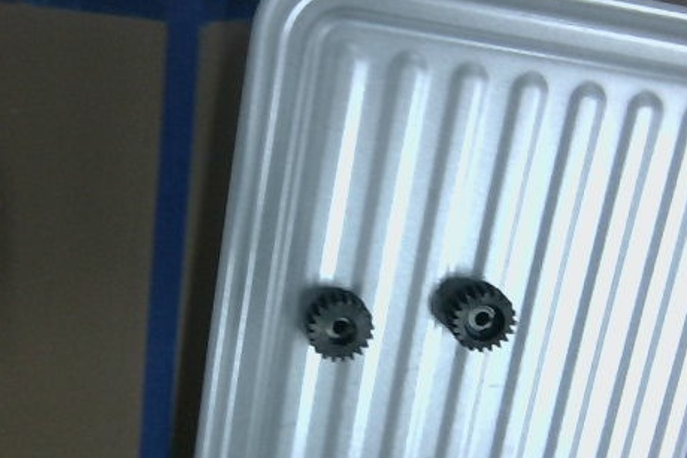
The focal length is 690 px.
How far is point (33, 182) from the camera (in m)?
0.214
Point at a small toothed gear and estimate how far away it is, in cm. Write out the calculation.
Pixel: (336, 314)
Edges: (339, 288), (339, 358)
Apparent size = 358 - 288 = 70 px
Actual size ≈ 2.2 cm
Depth = focal length * actual size / apparent size = 690 * 2.2 / 70 = 21.7 cm
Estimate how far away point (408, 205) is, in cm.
22.8
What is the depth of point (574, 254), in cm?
23.8
